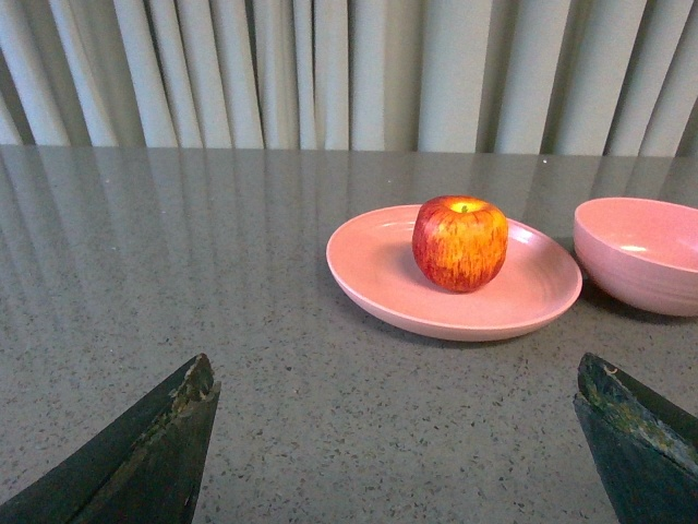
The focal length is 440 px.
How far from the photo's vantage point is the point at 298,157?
2.206 feet

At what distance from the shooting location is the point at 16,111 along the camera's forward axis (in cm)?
70.2

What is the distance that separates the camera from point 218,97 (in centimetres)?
67.4

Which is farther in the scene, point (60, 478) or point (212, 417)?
point (212, 417)

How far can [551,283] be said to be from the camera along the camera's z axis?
33.2cm

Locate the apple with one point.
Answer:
[459,242]

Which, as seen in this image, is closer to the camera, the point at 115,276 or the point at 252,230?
the point at 115,276

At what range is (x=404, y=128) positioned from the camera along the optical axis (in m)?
0.738

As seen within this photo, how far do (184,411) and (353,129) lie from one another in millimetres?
679

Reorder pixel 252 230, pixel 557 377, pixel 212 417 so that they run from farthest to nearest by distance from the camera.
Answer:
pixel 252 230
pixel 557 377
pixel 212 417

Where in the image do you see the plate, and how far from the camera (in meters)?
(375,274), 0.359 meters

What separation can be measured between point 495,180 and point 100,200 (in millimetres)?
508

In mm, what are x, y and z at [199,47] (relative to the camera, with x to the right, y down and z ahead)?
(-219, -322, 631)

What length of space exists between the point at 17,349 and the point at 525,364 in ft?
1.063

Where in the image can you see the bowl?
(645, 253)

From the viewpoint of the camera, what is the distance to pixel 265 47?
24.90 inches

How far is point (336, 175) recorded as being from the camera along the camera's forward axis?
605mm

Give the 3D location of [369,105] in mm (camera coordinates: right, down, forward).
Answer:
(32, -257, 686)

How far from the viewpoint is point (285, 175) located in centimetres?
59.9

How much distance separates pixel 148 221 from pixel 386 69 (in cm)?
42.3
